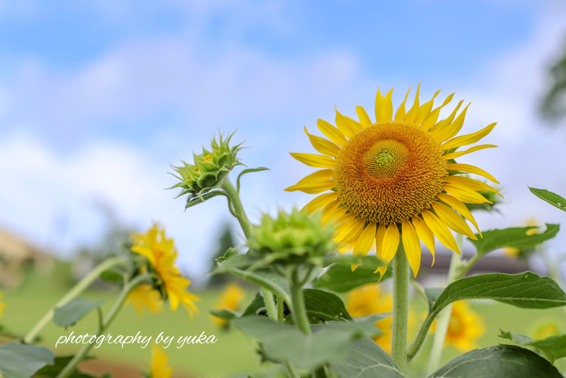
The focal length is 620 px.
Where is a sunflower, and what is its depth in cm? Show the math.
Position in the image: (396, 178)
Edges: (285, 190), (494, 178)
Span in pixels = √((494 - 285)² + (190 - 178)²) = 209 px
Real span ≈ 21.2 cm
Depth = focal length · real span / span in pixels = 620 · 21.2 / 209 = 62.9 cm
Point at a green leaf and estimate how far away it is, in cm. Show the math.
Position in the image: (301, 342)
Edges: (232, 324), (372, 333)
Span in pixels = √((372 - 232)² + (333 - 324)²) = 140 px
Real span ≈ 9.3 cm
Depth = focal length · real span / span in pixels = 620 · 9.3 / 140 = 41.2 cm
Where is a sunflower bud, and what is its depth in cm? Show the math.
Position in the image: (292, 238)
Edges: (249, 241), (331, 238)
Span in pixels = √((331 - 249)² + (241 - 238)²) = 82 px
Real span ≈ 5.8 cm
Depth = focal length · real span / span in pixels = 620 · 5.8 / 82 = 43.9 cm
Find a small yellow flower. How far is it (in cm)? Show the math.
Position in the image: (166, 267)
Edges: (146, 233), (192, 315)
Span in pixels = √((192 - 146)² + (315 - 233)²) = 94 px
Real span ≈ 12.6 cm
Depth = focal length · real span / span in pixels = 620 · 12.6 / 94 = 83.1 cm
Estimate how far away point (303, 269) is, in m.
0.451
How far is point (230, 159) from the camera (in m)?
0.620
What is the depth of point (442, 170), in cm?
62.7
